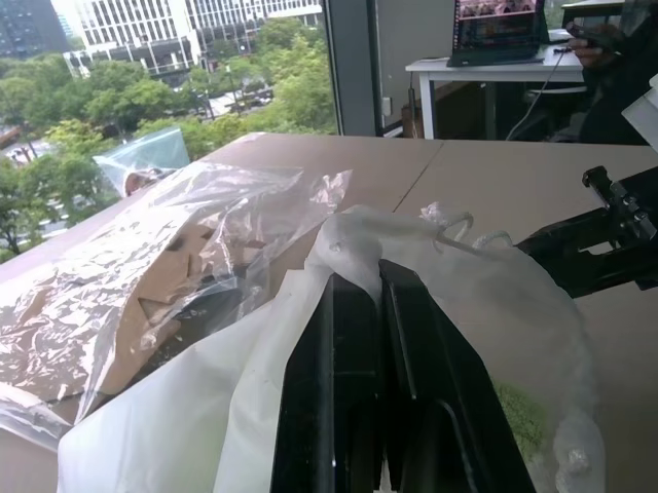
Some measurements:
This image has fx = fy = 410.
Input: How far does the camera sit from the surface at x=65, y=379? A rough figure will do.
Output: 12 inches
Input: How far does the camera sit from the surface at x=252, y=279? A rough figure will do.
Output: 15 inches
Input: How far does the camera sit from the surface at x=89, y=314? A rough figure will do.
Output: 13 inches
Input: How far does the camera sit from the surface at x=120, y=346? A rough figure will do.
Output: 12 inches
